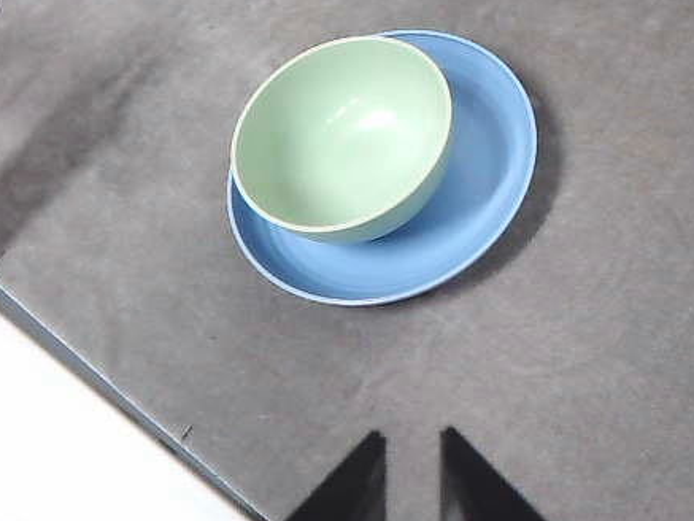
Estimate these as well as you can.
Report the depth value at the surface at (410, 285). In cm, please. Use a full sentence.
The surface at (410, 285) lies at roughly 42 centimeters from the camera.
Any idea how far the blue plate seen at (491, 158) is from the green bowl seen at (345, 138)? In cm, please. Use a full sentence.
The straight-line distance between the blue plate seen at (491, 158) and the green bowl seen at (345, 138) is 10 centimeters.
Using depth, how far is the surface at (367, 150) from the surface at (423, 415)? In cm, please. Use a full sentence.
As the crow flies, the surface at (367, 150) to the surface at (423, 415) is 18 centimeters.
Kindly provide the distance between the surface at (118, 480) and the surface at (212, 19). In cm, please. Use a full sentence.
distance from the surface at (118, 480) to the surface at (212, 19) is roughly 36 centimeters
what is distance of the green bowl seen at (345, 138) to the camera
In cm, please. Use a full sentence.
The distance from the camera to the green bowl seen at (345, 138) comes out to 48 centimeters.
Checking: how far is the blue plate seen at (491, 158) from my camera right now? In cm, please. Use a full sentence.
Looking through the camera, the blue plate seen at (491, 158) is about 44 centimeters away.
What's the depth to the surface at (299, 340)? In cm, please. Use a full sentence.
The distance from the camera to the surface at (299, 340) is 44 centimeters.
Would you say the surface at (423, 415) is behind the surface at (212, 19), depth-wise, from the camera's view? Answer yes or no.
no
